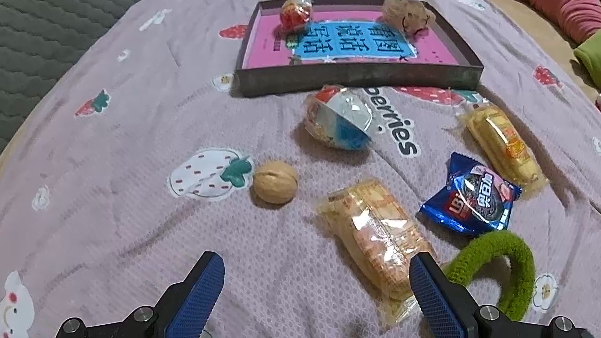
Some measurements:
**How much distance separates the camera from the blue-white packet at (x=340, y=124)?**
217 millimeters

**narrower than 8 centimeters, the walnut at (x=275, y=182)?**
yep

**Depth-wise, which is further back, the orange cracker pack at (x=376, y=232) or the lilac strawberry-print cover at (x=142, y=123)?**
the lilac strawberry-print cover

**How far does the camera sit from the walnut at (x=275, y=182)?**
208 millimeters

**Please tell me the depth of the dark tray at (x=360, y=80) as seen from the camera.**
308 millimeters

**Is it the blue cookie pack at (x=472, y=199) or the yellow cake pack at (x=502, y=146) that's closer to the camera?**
the blue cookie pack

